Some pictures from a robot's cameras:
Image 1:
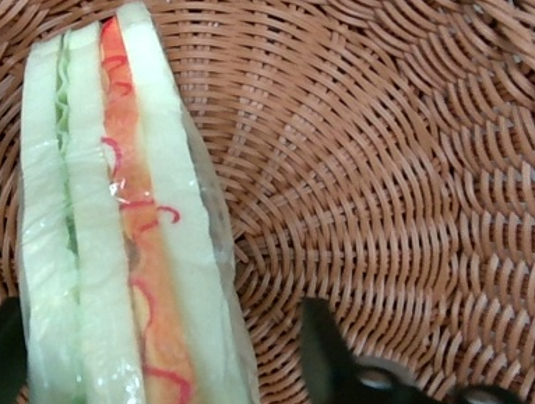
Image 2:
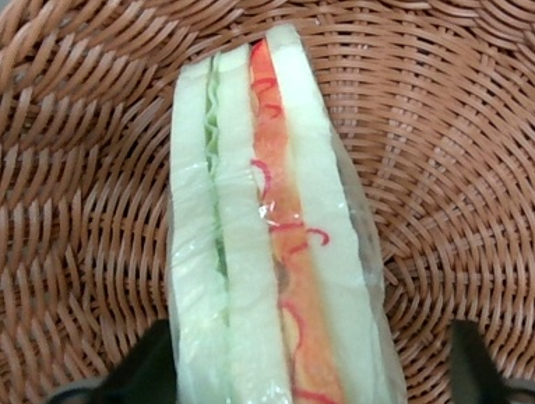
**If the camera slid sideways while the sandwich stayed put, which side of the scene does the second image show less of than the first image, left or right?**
right

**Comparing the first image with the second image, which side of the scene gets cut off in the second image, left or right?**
right

